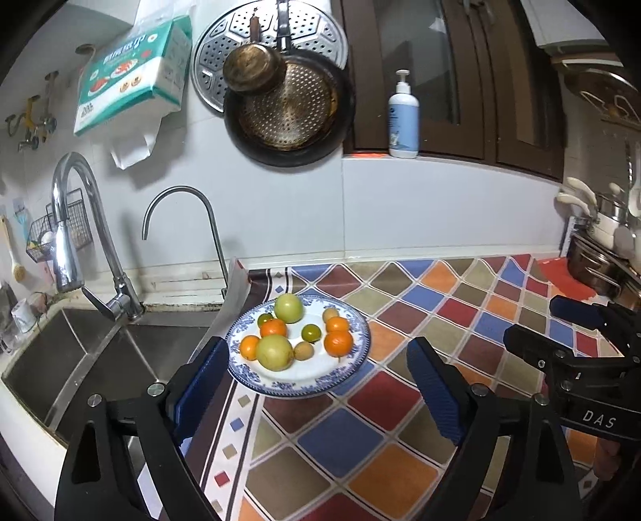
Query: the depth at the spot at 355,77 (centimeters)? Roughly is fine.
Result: 39
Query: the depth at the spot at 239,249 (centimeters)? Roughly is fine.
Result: 50
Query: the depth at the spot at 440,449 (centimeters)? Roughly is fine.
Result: 19
